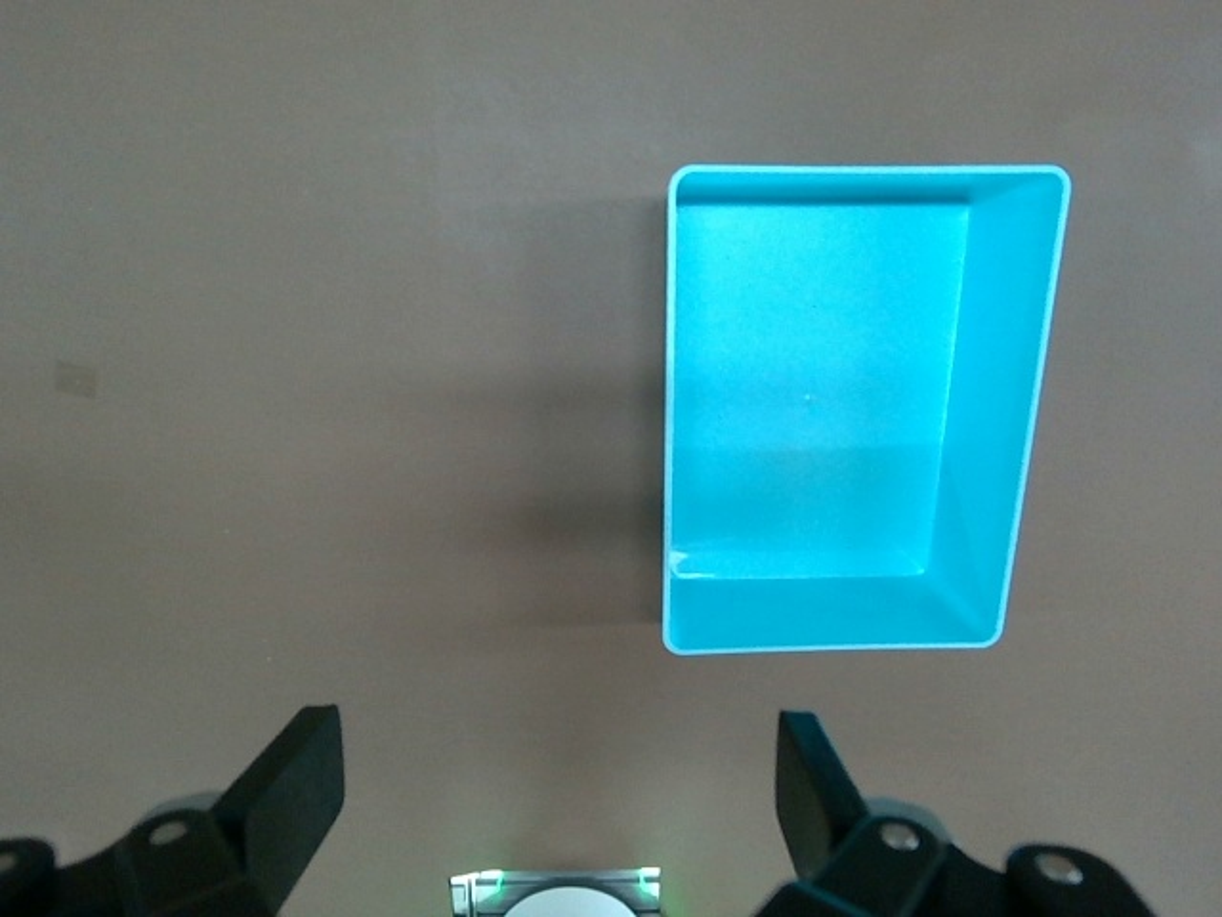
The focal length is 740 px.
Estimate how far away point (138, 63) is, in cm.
49.2
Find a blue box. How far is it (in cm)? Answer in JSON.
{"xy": [860, 310], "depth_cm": 55.3}
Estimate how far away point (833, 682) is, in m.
0.637
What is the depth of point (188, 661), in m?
0.613
